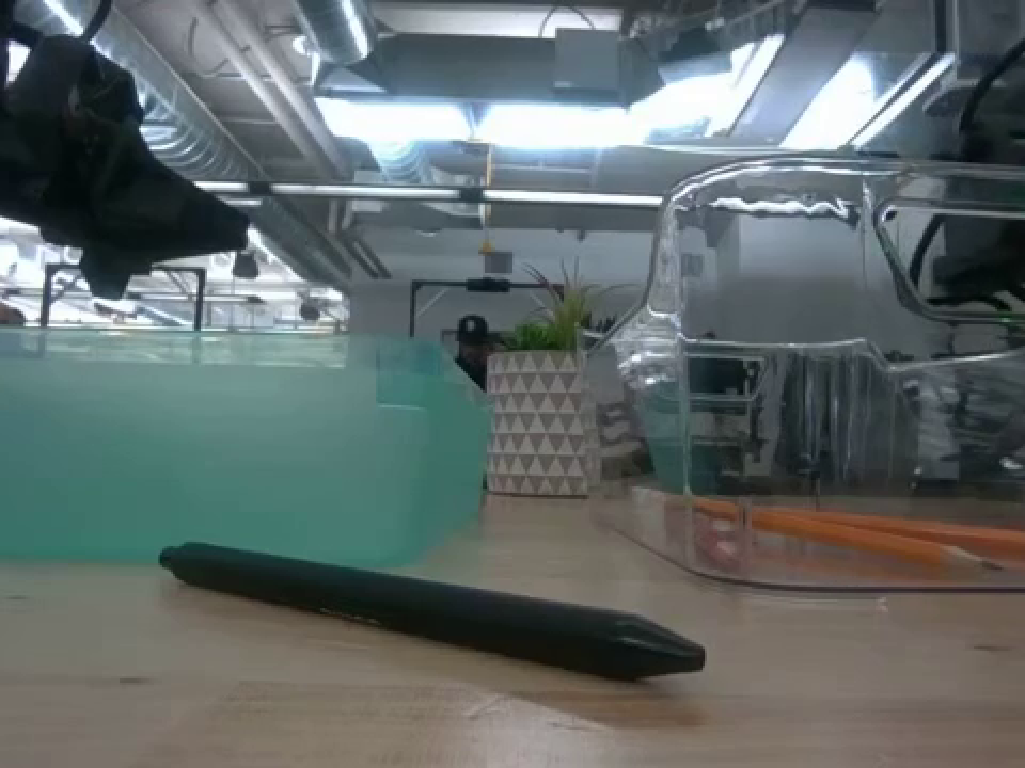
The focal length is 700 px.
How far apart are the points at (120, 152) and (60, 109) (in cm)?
5.5
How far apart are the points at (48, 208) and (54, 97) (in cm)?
7.9
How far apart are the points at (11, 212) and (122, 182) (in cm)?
6.3
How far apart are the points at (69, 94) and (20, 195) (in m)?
0.087
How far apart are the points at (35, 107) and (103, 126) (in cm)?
6.4
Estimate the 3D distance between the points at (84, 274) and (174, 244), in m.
0.070
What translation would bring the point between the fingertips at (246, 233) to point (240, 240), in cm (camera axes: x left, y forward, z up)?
0.6, 0.4, -0.3
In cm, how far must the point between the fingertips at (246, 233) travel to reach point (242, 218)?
1.3
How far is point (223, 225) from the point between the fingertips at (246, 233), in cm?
1.9
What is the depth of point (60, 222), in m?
0.392
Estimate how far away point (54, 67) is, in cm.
32.2
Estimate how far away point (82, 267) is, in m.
0.437
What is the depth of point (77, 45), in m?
0.329
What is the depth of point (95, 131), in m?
0.369
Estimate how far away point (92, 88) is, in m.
0.362
